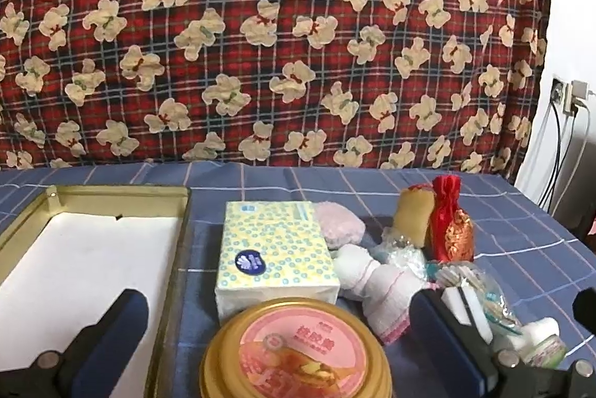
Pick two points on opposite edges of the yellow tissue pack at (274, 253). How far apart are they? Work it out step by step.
True size ~ 9.2 cm
Endpoints: (218, 262), (327, 245)
Size in pixels = sqrt((327 - 218)**2 + (262 - 245)**2) = 110 px
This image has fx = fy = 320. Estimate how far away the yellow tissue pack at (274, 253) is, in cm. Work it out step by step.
Depth = focal length * true size / size in pixels = 320 * 9.2 / 110 = 26.8 cm
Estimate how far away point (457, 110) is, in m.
0.560
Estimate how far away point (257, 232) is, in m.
0.271
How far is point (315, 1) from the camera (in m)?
0.427
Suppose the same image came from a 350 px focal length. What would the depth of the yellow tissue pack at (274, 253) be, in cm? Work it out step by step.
Depth = focal length * true size / size in pixels = 350 * 9.2 / 110 = 29.3 cm
